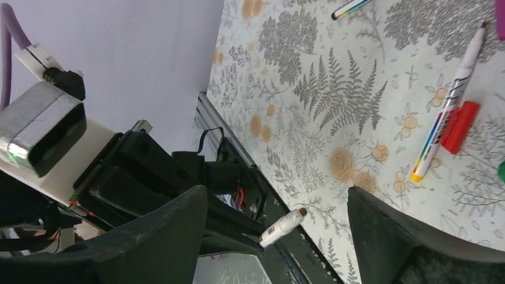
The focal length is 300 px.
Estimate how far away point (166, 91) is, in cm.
72.8
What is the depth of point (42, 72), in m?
0.168
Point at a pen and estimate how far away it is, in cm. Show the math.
Location: (468, 62)
Opposite edges: (415, 181), (486, 23)
Apparent size = sqrt((486 - 415)**2 + (181 - 23)**2) = 173 px
Actual size ~ 13.5 cm
Depth = focal length * actual size / apparent size = 300 * 13.5 / 173 = 23.4 cm
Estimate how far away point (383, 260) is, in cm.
9.3
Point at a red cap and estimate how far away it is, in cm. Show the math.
Location: (462, 120)
Opposite edges: (447, 149), (470, 101)
Apparent size = sqrt((470 - 447)**2 + (149 - 101)**2) = 53 px
Actual size ~ 4.0 cm
Depth = focal length * actual size / apparent size = 300 * 4.0 / 53 = 22.6 cm
